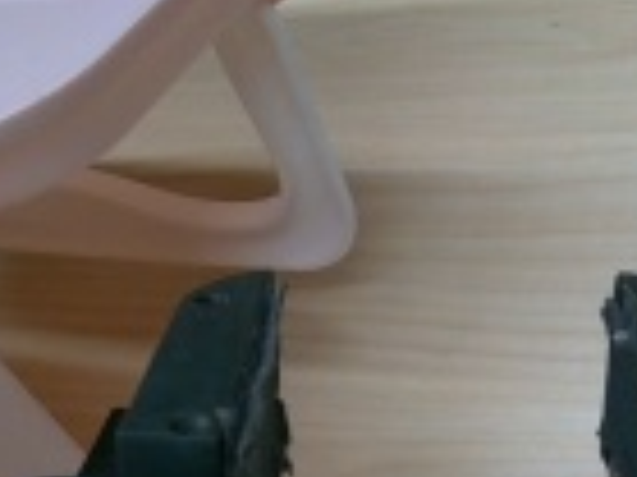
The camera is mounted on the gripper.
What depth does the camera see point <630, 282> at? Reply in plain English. Point <630, 282> has a depth from the camera of 9.6 cm.
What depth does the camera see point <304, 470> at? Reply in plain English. Point <304, 470> has a depth from the camera of 23.6 cm.
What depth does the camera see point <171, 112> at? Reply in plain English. Point <171, 112> has a depth from the camera of 36.7 cm.
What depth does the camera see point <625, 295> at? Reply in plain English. Point <625, 295> has a depth from the camera of 9.5 cm.
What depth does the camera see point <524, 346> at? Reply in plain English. Point <524, 346> has a depth from the camera of 23.9 cm.
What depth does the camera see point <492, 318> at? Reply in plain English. Point <492, 318> has a depth from the camera of 24.8 cm.
